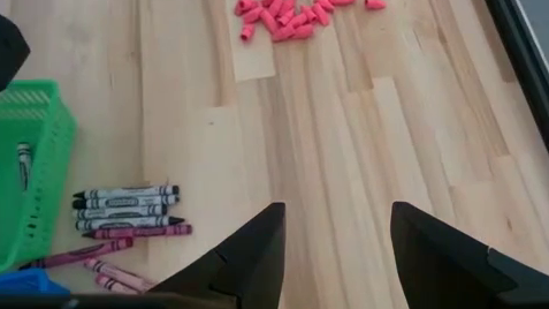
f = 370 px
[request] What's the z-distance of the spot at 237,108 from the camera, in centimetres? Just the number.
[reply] 37.2
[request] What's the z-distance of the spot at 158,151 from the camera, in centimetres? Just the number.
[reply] 36.0
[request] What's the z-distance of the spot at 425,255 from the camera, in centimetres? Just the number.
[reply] 8.1
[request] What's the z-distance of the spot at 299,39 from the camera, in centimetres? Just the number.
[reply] 39.7
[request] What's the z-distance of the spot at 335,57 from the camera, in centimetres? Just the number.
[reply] 38.8
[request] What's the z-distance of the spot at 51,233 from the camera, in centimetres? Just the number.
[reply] 33.4
